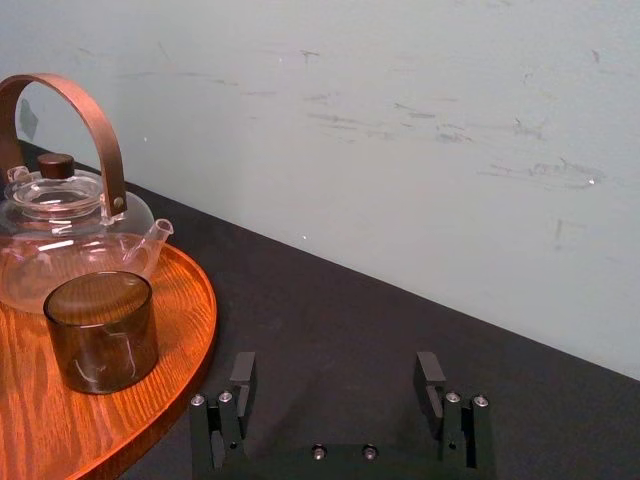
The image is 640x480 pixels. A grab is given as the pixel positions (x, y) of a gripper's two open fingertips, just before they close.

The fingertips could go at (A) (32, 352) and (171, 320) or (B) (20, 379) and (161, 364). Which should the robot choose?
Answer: A

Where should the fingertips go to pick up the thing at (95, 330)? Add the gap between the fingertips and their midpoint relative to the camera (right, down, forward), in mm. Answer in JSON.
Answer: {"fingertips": [[32, 347], [170, 316]], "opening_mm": 88, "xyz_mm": [-155, 61, 281]}

